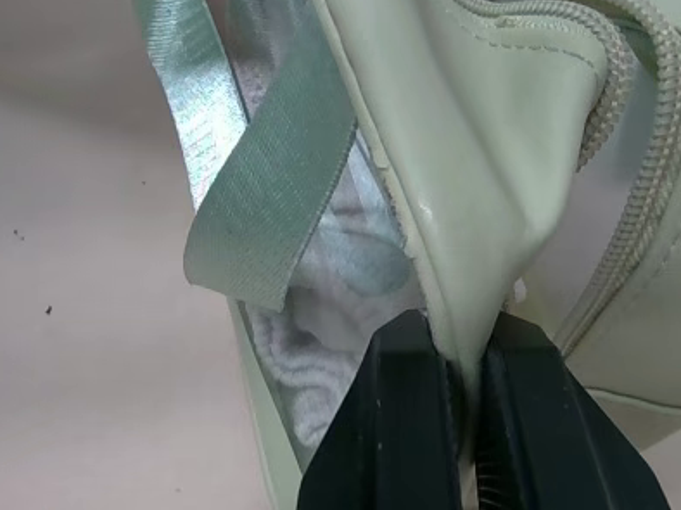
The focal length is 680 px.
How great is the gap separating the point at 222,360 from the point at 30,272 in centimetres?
7.2

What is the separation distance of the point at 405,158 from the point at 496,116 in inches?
0.71

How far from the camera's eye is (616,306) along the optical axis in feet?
0.328

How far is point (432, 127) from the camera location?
8.2 cm

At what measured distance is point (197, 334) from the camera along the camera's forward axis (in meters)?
0.229

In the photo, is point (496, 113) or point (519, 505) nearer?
point (519, 505)

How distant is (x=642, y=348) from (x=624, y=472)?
5.0 cm

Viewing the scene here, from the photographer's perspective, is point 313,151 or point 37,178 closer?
point 313,151

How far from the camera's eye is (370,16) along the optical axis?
8.8cm

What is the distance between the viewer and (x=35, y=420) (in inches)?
8.31

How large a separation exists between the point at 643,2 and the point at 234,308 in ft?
0.567

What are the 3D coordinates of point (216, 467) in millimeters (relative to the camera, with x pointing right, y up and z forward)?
(-37, -64, 207)

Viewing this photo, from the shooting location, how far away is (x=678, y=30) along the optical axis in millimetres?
88

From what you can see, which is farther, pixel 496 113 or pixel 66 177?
pixel 66 177

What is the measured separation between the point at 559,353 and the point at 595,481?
0.72 inches

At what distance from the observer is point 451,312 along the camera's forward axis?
76mm

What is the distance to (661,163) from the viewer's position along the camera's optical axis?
8.8 cm

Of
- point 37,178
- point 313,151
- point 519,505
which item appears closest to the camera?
point 519,505

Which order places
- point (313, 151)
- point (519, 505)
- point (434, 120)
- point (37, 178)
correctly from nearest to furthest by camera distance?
point (519, 505) → point (434, 120) → point (313, 151) → point (37, 178)

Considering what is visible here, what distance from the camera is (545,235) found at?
8.1 centimetres

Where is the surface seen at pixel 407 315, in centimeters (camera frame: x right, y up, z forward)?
(0.9, -0.8, 8.7)

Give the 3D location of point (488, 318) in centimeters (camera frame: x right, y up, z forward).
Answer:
(1.7, -0.7, 7.8)
